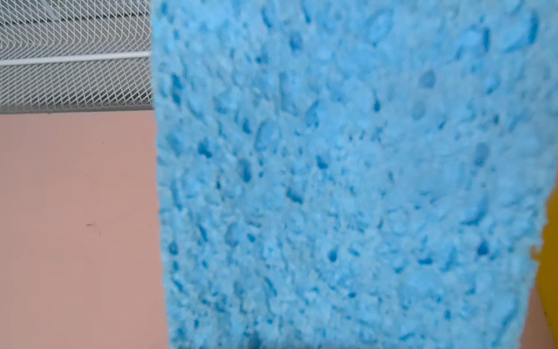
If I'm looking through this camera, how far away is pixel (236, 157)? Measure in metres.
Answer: I'd estimate 0.065 metres.
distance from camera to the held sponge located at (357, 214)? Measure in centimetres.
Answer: About 6.5 centimetres from the camera.
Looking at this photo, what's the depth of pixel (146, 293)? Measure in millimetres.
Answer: Roughly 169 millimetres from the viewpoint.
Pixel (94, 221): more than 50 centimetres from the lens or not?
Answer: No.
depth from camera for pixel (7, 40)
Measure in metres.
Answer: Close to 0.440 metres.
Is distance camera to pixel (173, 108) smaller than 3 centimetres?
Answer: No.
